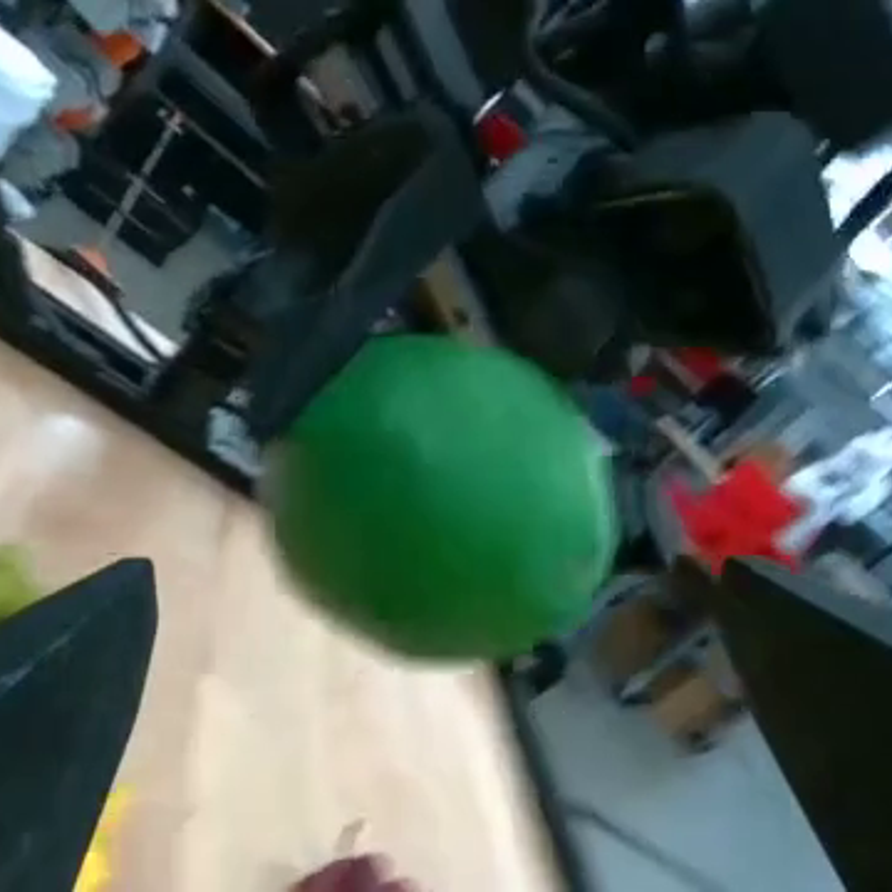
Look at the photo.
**Question:** How far do I need to slide sideways to line up with the green fruit at (439, 486), in cm?
**Answer:** 0.4 cm right

**Question:** The green fruit at (439, 486) — how far ahead of the fingertips along the approach axis?
A) 7.7 cm
B) 3.8 cm
**Answer:** B

